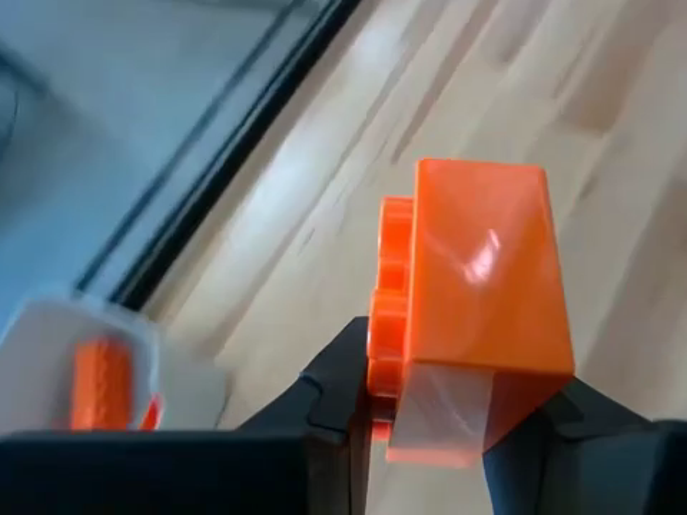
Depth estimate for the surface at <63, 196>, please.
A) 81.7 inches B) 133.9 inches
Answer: A) 81.7 inches
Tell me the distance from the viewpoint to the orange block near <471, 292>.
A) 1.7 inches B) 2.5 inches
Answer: B) 2.5 inches
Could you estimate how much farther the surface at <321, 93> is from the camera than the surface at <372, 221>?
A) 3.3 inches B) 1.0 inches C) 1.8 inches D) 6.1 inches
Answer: A) 3.3 inches
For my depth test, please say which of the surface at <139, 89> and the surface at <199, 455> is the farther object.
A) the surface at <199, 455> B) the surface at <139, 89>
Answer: B) the surface at <139, 89>
